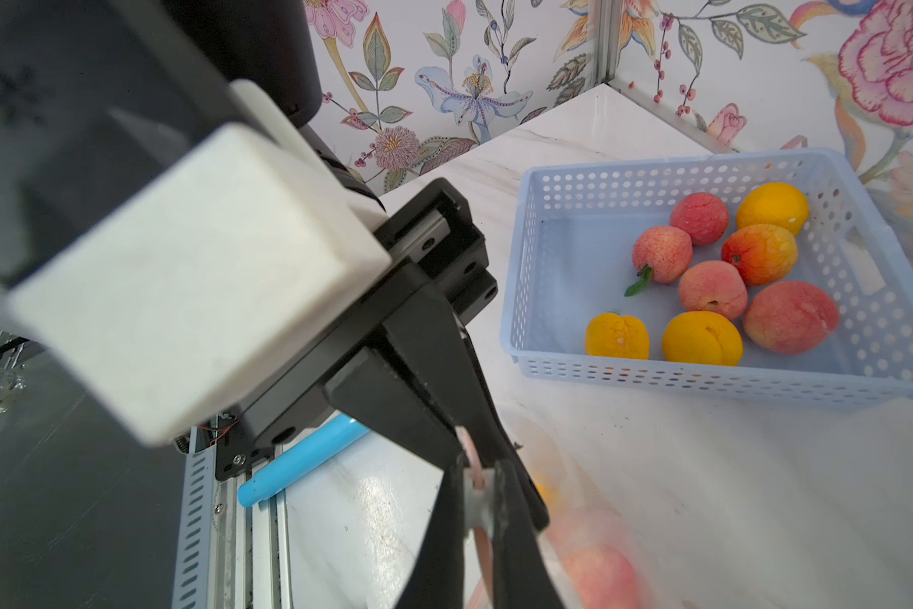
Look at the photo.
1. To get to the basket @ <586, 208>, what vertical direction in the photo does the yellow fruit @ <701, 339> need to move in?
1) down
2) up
2
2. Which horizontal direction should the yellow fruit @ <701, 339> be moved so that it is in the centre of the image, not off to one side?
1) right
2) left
2
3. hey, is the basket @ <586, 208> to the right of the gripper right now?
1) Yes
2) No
1
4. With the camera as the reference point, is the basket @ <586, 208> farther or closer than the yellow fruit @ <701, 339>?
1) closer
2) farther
2
